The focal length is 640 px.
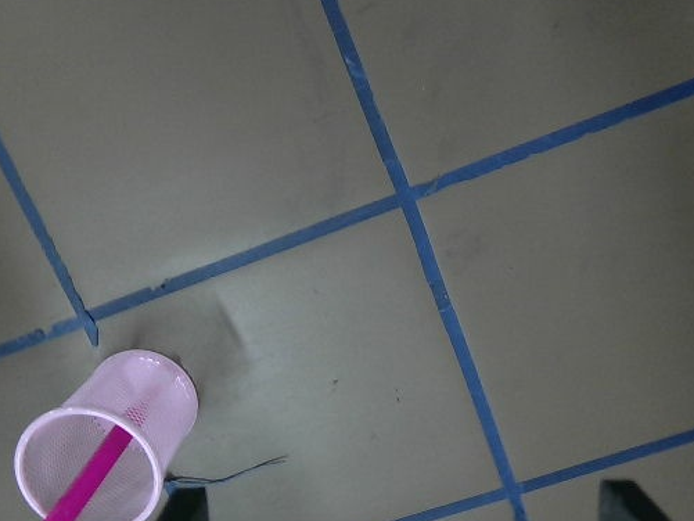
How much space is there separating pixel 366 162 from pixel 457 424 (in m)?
0.204

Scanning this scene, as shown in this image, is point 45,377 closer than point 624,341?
No

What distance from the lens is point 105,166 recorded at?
0.440 meters

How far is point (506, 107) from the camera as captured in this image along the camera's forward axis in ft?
1.361

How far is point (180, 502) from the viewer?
13.8cm

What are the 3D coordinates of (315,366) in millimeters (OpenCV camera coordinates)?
(-23, 77, 469)

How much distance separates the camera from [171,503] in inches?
5.38

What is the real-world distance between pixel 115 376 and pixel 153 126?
17.0 cm

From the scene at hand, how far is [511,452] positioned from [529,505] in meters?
0.048

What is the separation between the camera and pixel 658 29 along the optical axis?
15.65 inches

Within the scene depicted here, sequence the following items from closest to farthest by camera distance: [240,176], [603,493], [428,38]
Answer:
1. [603,493]
2. [428,38]
3. [240,176]

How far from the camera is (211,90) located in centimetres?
42.2

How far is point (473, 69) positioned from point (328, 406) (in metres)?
0.257

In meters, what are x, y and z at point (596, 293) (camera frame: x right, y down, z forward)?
(0.172, 0.022, 0.443)

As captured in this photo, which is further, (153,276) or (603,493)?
(153,276)

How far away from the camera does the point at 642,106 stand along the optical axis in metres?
0.410

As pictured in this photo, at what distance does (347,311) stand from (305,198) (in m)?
0.085

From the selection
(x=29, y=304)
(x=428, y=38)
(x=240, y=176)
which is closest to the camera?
(x=428, y=38)

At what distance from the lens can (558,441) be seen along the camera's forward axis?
47.4 centimetres

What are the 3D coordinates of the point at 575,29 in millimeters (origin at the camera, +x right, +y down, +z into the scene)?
(142, -143, 401)

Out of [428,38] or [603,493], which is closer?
[603,493]

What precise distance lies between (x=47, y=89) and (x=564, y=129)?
1.114ft

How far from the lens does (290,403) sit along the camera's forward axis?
0.478 metres
